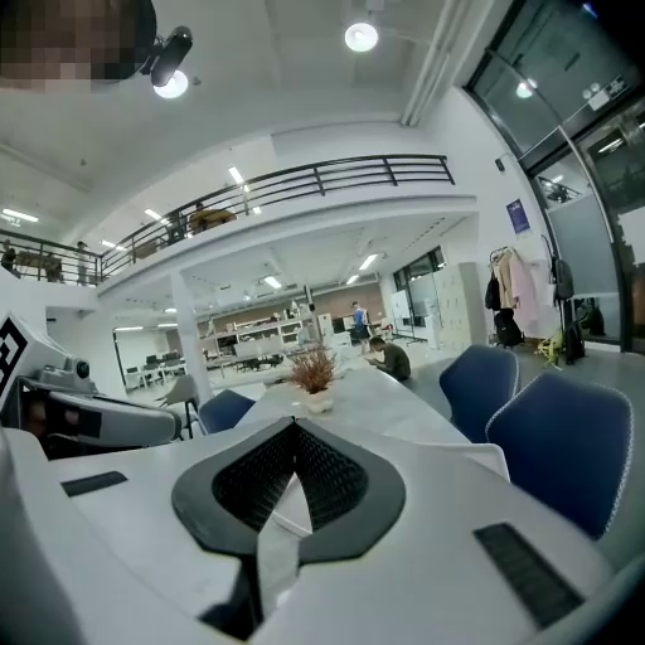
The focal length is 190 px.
The real-world width of the plant is close to 14 cm.
